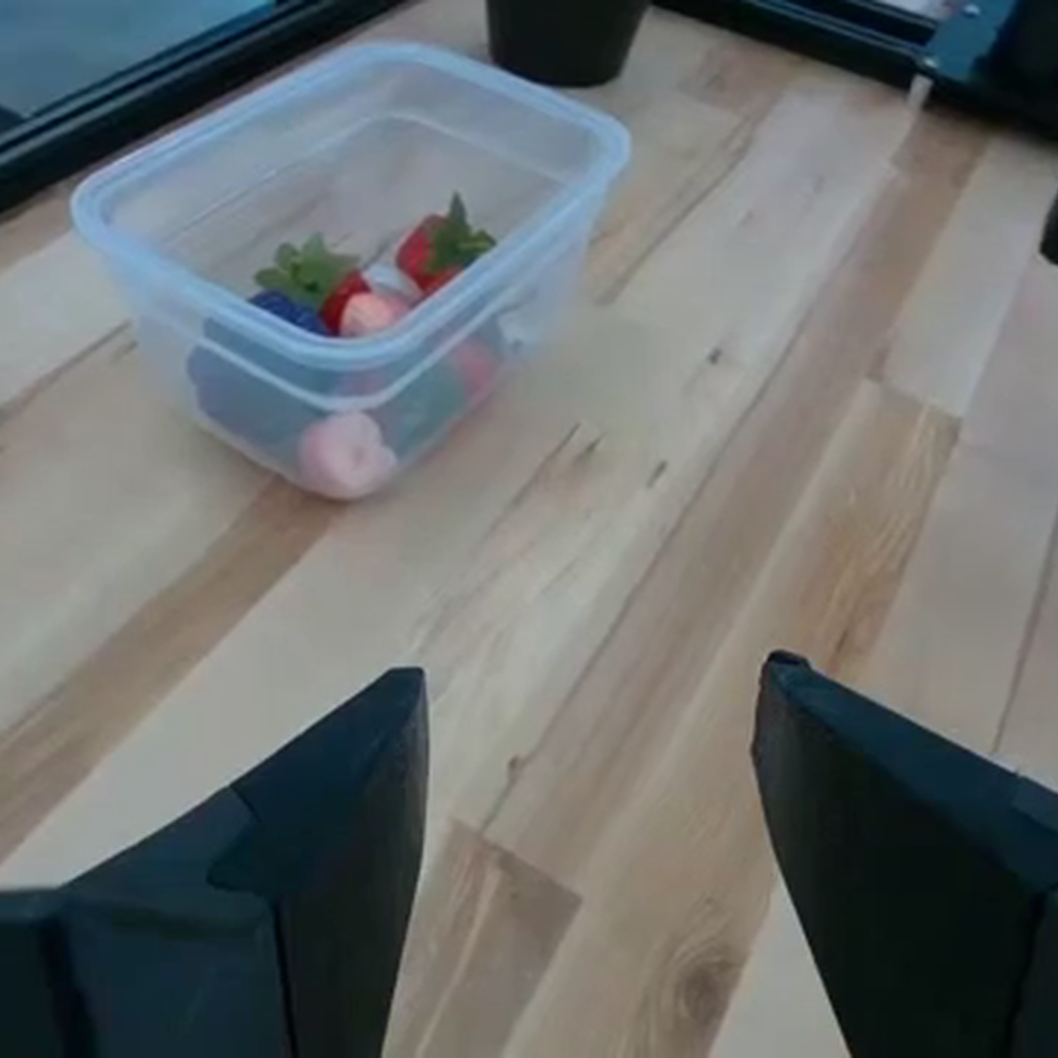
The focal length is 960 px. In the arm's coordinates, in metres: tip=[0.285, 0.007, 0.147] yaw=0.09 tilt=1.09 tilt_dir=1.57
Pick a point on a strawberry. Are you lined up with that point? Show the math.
Strawberry: at (445, 245)
Spot straight below the gripper: (441, 1056)
Gap right in the image ≈ -0.013 m
Gap up in the image ≈ 0.289 m
Image right, in the arm's axes = (cos(yaw), sin(yaw)) = (cos(0.09), sin(0.09)) = (0.996, 0.090)
Image up, in the arm's axes = (-sin(yaw), cos(yaw)) = (-0.090, 0.996)
Move = gap right × image right + gap up × image up = -0.013 × (0.996, 0.090) + 0.289 × (-0.090, 0.996) = (-0.039, 0.287) m
Target = tip + move = (0.285, 0.007) + (-0.039, 0.287) = (0.246, 0.294) m
Length of the move = √((-0.039)² + 0.287²) = 0.290 m
Lined up (within 0.02 m)? 0.290 ≥ 0.02, so no
